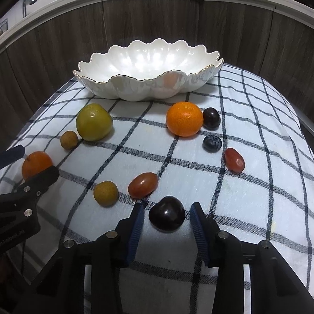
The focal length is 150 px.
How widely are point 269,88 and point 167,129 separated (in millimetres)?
310

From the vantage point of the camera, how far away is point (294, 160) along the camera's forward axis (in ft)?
0.449

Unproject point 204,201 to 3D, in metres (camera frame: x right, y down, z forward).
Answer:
(0.043, 0.040, 0.126)

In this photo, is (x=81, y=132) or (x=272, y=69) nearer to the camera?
(x=81, y=132)

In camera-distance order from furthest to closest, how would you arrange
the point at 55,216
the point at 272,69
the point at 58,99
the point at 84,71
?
the point at 272,69
the point at 58,99
the point at 84,71
the point at 55,216

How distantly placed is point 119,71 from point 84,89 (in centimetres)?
9.3

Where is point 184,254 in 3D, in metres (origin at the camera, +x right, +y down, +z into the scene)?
(0.021, 0.077, 0.098)

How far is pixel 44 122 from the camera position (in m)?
0.230

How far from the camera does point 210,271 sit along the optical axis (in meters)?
0.086

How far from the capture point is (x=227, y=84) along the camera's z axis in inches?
10.51

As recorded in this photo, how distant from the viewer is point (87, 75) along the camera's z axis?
0.240 m

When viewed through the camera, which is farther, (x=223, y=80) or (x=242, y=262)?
(x=223, y=80)

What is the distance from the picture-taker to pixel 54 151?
0.586 feet

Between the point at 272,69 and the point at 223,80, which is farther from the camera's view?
the point at 272,69

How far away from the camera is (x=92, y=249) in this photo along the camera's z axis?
0.210 ft

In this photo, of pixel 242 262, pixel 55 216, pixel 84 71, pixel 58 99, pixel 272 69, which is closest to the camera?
pixel 242 262

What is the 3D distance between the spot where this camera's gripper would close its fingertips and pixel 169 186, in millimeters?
21

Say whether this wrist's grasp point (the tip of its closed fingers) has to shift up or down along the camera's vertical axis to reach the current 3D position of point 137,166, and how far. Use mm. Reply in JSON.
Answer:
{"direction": "up", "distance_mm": 35}

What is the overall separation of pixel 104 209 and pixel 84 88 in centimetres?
29.2

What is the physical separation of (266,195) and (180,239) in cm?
10.0

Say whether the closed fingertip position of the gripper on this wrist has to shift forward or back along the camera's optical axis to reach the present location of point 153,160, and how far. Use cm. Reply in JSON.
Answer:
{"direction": "forward", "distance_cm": 3.3}

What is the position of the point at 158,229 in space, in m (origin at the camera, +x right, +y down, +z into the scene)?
(0.001, 0.060, 0.114)

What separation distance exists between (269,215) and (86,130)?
0.216 m

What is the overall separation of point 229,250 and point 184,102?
15.7 cm

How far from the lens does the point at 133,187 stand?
12.6cm

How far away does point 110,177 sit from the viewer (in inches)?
5.86

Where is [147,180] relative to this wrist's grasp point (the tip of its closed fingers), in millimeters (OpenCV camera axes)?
(-18, -24, 0)
